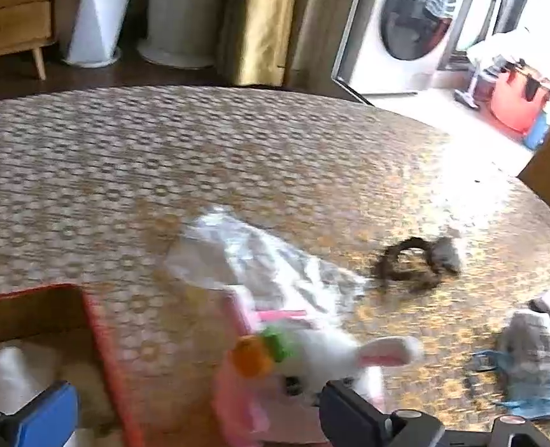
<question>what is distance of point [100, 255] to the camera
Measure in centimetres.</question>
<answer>Around 40.0 centimetres.</answer>
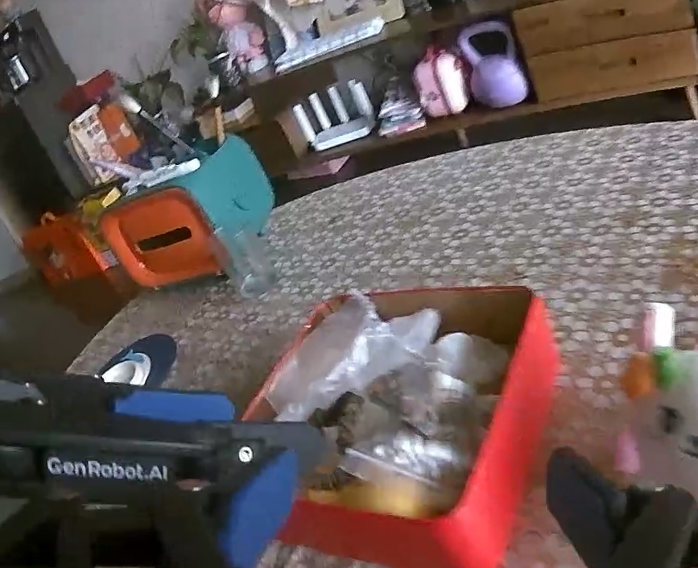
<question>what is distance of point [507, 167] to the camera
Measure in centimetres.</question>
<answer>Around 68.3 centimetres.</answer>
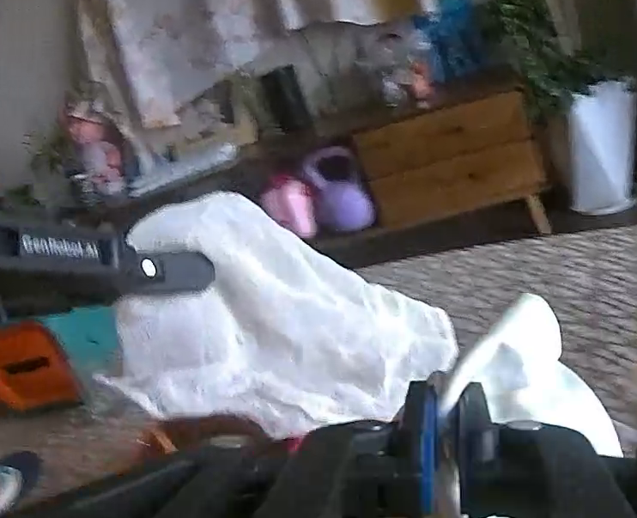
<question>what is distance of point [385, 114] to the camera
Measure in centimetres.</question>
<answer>Around 189.5 centimetres.</answer>
